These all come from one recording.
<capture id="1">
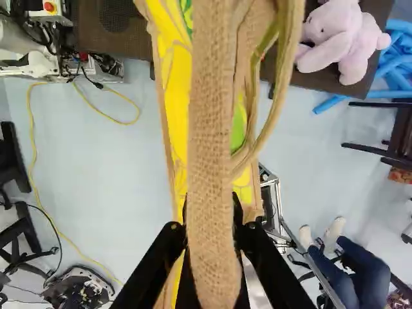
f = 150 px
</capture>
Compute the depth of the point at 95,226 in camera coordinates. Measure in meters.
1.5 m.
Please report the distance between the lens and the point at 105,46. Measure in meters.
0.5 m.
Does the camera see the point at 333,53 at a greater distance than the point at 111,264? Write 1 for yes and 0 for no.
0
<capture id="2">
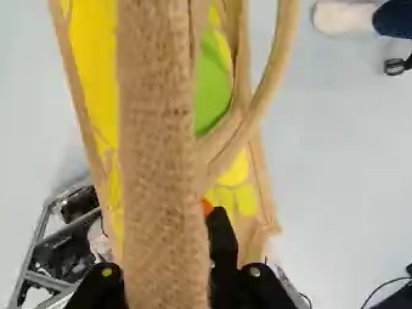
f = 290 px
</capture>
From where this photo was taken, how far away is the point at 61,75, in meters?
0.9 m.
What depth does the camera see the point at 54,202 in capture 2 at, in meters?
0.9 m.
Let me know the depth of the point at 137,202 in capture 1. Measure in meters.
1.4 m.
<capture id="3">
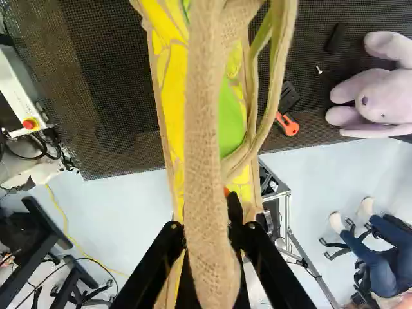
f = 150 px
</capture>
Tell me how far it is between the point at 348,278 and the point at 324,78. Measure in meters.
3.7 m.
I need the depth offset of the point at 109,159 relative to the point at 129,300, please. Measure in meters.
0.3 m.
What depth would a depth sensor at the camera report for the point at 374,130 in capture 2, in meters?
1.4 m.
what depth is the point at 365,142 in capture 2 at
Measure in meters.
1.4 m.
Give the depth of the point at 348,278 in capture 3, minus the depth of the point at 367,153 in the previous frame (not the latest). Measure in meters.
1.1 m.
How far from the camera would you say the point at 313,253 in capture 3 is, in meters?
2.0 m.
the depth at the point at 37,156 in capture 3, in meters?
0.5 m.
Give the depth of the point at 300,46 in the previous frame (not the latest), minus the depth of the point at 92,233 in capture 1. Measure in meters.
-0.4 m.
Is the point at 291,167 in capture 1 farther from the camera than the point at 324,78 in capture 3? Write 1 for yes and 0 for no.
1
